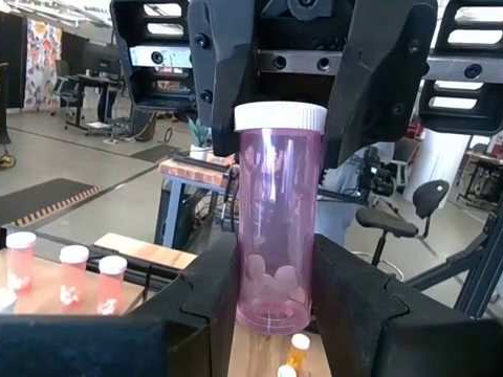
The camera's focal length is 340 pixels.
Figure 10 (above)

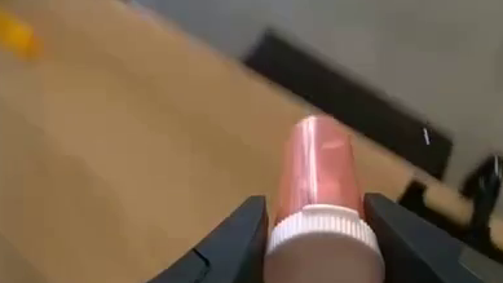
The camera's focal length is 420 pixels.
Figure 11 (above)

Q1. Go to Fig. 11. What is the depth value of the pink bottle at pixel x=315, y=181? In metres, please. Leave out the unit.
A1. 0.1

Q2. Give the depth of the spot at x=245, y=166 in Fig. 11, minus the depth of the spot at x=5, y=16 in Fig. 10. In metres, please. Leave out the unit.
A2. -3.7

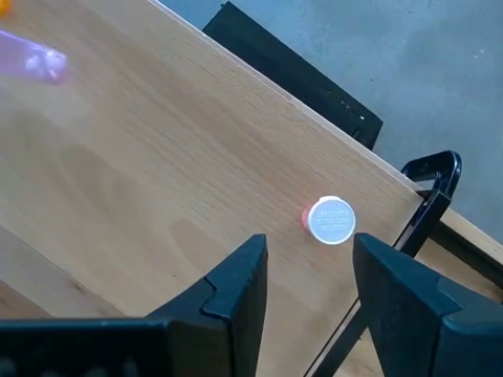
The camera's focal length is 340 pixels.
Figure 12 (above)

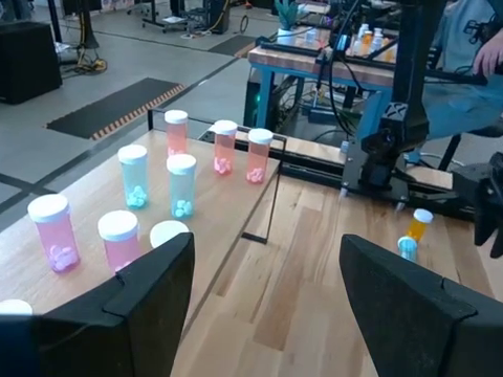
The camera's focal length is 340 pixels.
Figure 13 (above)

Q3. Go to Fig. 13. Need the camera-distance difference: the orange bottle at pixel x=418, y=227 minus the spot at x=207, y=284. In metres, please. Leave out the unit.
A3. 0.3

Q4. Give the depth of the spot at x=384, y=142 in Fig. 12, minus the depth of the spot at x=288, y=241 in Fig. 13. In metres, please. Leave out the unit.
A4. 0.7

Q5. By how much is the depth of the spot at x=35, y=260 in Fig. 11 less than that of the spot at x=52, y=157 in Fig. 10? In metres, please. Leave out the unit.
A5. 3.8

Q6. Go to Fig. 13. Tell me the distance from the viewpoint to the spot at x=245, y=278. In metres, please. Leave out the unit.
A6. 0.5

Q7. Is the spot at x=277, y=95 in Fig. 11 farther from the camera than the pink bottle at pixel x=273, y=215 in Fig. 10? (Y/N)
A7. Y

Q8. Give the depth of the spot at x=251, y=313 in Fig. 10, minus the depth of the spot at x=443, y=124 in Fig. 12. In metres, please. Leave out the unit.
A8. -1.1

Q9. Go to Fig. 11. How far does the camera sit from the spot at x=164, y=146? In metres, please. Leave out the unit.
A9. 0.3

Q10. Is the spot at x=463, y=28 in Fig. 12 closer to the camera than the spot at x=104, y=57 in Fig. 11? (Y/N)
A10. N

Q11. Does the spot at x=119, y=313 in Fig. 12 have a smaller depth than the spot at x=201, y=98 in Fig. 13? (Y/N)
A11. Y

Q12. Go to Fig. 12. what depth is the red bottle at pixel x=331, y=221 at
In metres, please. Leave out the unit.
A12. 0.2

